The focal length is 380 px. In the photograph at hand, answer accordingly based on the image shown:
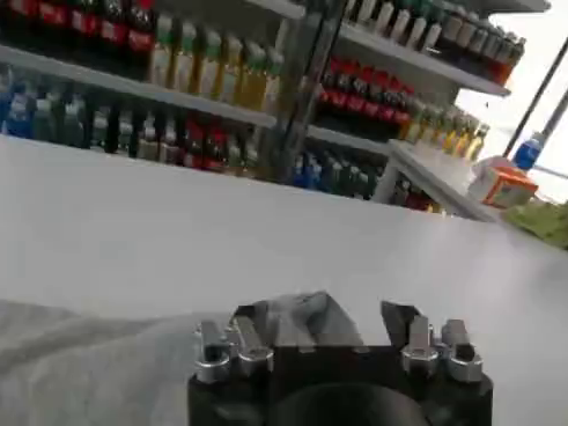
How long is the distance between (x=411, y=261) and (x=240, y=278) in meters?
0.28

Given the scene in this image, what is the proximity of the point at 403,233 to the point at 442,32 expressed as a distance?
1.14m

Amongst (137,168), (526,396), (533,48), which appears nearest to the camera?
(526,396)

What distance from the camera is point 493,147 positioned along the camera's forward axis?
7.285 ft

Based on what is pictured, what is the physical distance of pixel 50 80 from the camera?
129.3cm

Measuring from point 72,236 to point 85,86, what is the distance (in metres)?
1.12

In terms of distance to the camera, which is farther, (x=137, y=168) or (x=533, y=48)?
(x=533, y=48)

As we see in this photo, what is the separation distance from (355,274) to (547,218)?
67.9 cm

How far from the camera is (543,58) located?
2.08 metres

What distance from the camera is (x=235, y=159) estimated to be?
1.37 m

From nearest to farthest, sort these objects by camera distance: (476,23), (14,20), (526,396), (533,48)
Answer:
(526,396), (14,20), (476,23), (533,48)

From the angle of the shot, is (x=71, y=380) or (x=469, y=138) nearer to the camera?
(x=71, y=380)

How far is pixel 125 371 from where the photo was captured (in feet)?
0.88

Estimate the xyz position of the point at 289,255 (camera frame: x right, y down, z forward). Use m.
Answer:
(0.008, 0.051, 0.462)

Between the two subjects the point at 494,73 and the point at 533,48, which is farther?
the point at 533,48

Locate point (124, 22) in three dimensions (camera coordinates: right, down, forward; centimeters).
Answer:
(-45.8, -54.7, 112.4)

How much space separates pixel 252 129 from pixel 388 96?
0.54 meters

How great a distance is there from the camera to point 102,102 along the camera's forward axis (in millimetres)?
1336

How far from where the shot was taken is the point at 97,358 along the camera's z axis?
0.887 feet

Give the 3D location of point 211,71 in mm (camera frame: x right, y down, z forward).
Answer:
(-231, -451, 1233)

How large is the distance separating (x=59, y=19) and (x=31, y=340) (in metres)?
1.10

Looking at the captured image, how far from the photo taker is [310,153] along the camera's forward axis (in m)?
1.59

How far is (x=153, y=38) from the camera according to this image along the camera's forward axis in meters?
1.16
